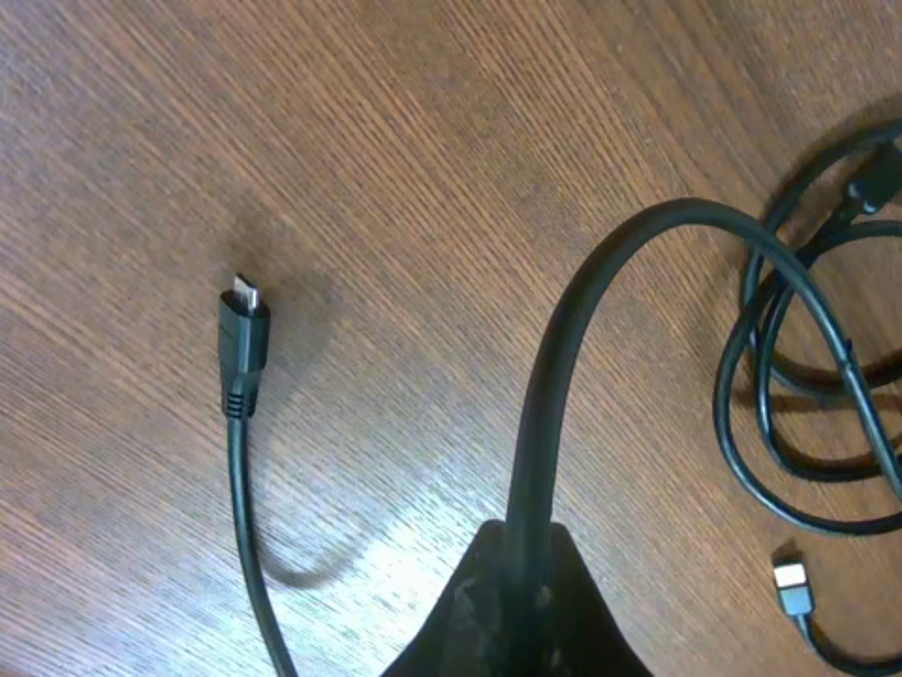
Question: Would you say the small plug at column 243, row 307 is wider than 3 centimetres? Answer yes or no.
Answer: no

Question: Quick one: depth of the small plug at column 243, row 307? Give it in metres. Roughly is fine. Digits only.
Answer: 0.18

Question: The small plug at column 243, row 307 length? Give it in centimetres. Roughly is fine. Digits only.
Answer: 4

